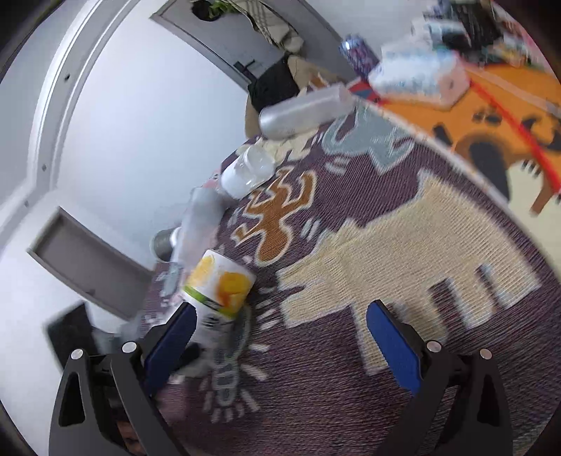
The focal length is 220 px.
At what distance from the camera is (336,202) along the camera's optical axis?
0.714 feet

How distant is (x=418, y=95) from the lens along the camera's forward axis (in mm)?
190

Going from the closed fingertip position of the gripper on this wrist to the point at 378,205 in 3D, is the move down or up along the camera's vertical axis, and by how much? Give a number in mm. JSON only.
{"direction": "up", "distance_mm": 67}

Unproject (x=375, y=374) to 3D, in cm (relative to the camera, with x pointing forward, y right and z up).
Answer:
(10.4, 5.8, -8.2)

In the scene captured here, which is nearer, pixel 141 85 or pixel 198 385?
pixel 198 385

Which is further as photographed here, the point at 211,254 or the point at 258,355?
the point at 211,254

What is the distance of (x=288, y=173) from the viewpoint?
333 millimetres

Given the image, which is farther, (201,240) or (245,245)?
(201,240)

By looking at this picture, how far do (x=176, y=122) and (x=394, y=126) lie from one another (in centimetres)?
185.1

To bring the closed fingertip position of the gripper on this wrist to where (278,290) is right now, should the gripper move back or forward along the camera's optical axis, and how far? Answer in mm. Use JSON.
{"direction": "forward", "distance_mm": 77}

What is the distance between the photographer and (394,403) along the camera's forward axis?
85 millimetres

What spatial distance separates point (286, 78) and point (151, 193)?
181.8cm

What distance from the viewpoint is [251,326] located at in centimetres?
20.4

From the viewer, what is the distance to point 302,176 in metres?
0.299

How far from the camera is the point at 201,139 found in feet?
5.342

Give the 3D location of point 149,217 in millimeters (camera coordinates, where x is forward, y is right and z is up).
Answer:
(2108, -1480, 258)

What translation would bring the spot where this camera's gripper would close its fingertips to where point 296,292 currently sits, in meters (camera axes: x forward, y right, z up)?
(0.059, 0.013, -0.010)

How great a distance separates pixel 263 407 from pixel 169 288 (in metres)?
0.404

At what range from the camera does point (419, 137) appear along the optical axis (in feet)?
0.552

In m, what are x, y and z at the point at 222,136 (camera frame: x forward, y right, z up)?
(1.638, -0.493, 0.884)

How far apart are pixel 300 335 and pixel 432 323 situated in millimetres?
100

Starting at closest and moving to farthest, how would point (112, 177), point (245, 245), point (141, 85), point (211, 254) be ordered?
point (211, 254), point (245, 245), point (141, 85), point (112, 177)

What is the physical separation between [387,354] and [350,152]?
0.785ft

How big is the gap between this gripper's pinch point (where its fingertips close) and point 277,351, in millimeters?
68

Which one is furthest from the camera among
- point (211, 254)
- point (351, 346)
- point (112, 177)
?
point (112, 177)

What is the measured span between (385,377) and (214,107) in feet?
6.164

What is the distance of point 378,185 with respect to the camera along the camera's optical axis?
0.185 metres
